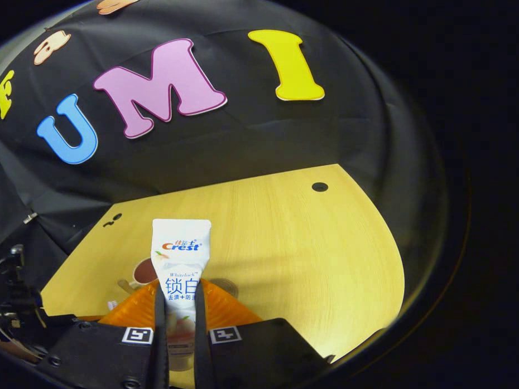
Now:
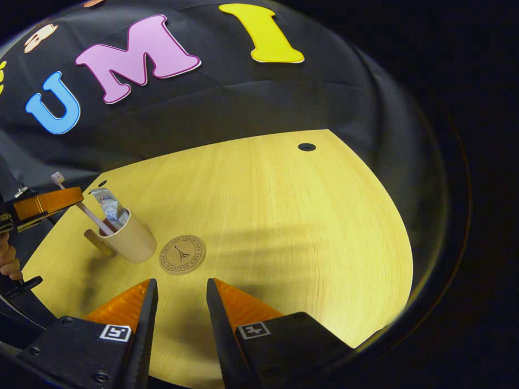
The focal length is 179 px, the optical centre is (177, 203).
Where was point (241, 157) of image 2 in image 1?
[260, 198]
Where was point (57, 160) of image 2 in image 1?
[69, 188]
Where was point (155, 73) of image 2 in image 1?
[180, 109]
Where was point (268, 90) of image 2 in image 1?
[286, 129]
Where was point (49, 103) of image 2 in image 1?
[64, 130]
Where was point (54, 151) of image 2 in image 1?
[66, 179]
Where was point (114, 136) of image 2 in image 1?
[132, 170]
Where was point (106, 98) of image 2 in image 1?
[127, 132]
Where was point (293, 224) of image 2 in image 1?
[311, 266]
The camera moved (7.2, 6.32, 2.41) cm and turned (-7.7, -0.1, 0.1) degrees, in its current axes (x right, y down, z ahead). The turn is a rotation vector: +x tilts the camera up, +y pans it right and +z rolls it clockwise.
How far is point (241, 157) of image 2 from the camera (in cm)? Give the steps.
Same point in image 1: (260, 198)
Lens distortion: too large to triangulate
Depth by eye ≈ 48.3 cm
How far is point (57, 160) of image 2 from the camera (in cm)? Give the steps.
Same point in image 1: (69, 188)
Lens distortion: too large to triangulate
Depth by eye ≈ 78.4 cm
